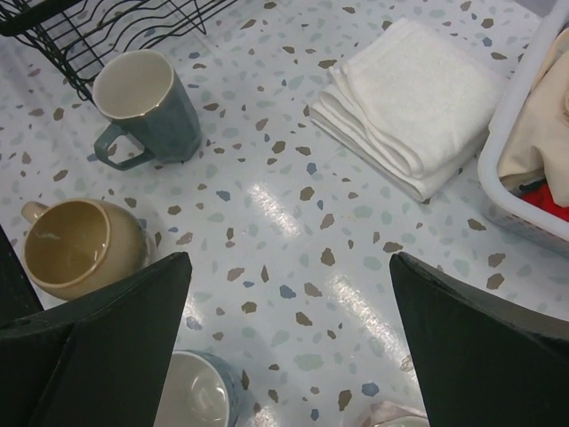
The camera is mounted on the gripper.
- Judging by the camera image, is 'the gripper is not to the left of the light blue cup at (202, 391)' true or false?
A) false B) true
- B)
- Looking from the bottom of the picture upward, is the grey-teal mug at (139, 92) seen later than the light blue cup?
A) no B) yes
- B)
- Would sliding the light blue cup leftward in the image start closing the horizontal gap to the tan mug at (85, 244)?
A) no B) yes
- B)
